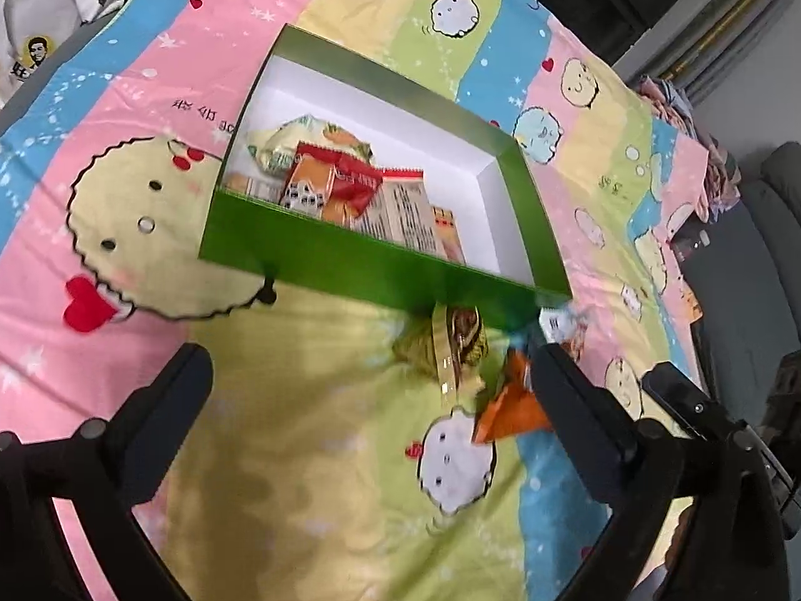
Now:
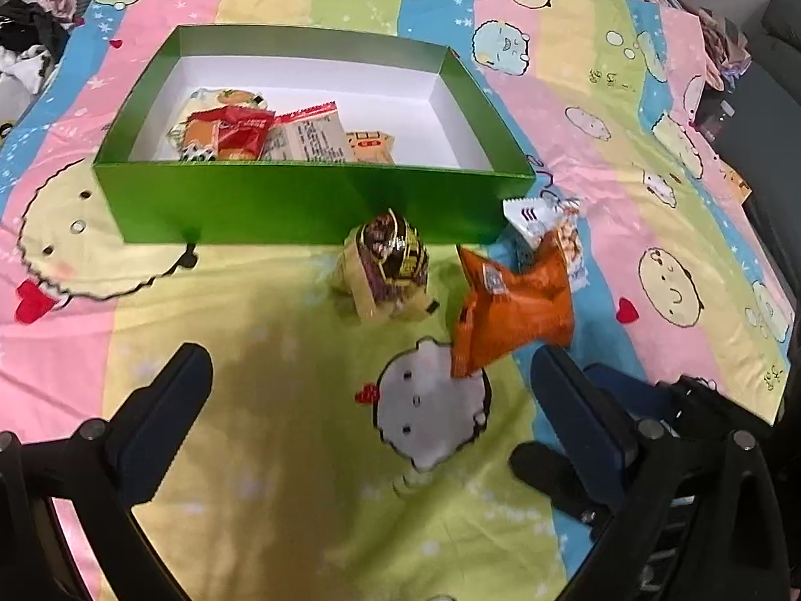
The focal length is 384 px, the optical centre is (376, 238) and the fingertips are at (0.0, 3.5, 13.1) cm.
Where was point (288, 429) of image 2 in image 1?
[352, 473]
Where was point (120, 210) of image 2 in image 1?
[214, 232]
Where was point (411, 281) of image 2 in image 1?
[468, 365]
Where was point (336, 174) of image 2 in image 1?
[430, 263]
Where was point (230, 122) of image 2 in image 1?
[344, 172]
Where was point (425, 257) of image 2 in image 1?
[486, 350]
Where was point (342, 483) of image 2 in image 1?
[390, 520]
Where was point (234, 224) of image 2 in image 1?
[315, 269]
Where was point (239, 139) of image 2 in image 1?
[348, 193]
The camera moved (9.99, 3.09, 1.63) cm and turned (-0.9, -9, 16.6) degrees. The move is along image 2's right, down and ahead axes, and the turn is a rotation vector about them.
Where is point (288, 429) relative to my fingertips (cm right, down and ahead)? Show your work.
In image 1: (352, 473)
Lens distortion: too large to triangulate
Depth ≈ 17.3 cm
Right of the camera ≈ -4.4 cm
Down from the camera ≈ 9.7 cm
From the fingertips = (right, down, depth) − fingertips = (-4.4, 9.7, 17.3) − (0.0, 3.5, 13.1) = (-4.4, 6.2, 4.2) cm
Between the fingers? no
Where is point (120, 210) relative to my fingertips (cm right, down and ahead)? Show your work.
In image 1: (214, 232)
Lens distortion: too large to triangulate
Depth ≈ 19.1 cm
Right of the camera ≈ -15.2 cm
Down from the camera ≈ -1.6 cm
From the fingertips = (right, down, depth) − fingertips = (-15.2, -1.6, 19.1) − (0.0, 3.5, 13.1) = (-15.2, -5.1, 6.0) cm
Between the fingers? no
